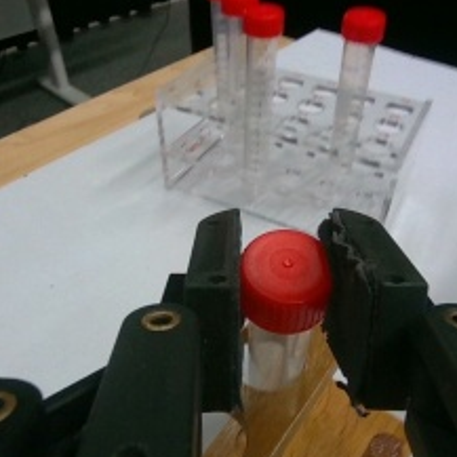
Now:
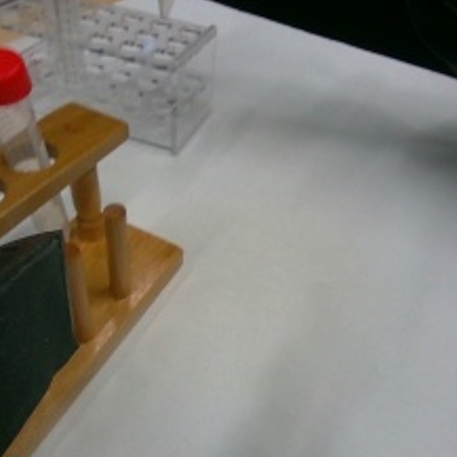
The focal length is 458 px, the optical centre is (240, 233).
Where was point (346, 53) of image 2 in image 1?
out of view
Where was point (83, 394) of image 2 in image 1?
out of view
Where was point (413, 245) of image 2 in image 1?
out of view
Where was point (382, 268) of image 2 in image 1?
out of view
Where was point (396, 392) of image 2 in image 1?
out of view
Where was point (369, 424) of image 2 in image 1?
out of view
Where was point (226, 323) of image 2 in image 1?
out of view
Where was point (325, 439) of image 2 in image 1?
out of view
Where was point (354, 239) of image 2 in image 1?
out of view
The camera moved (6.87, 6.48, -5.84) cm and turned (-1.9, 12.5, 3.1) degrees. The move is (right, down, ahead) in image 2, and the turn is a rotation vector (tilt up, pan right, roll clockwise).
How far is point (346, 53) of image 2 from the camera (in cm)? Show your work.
Same point in image 1: out of view, so can't triangulate
Depth by eye ~ 53.3 cm
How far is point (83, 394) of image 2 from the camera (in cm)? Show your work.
Same point in image 1: out of view, so can't triangulate
Depth by eye ~ 21.0 cm
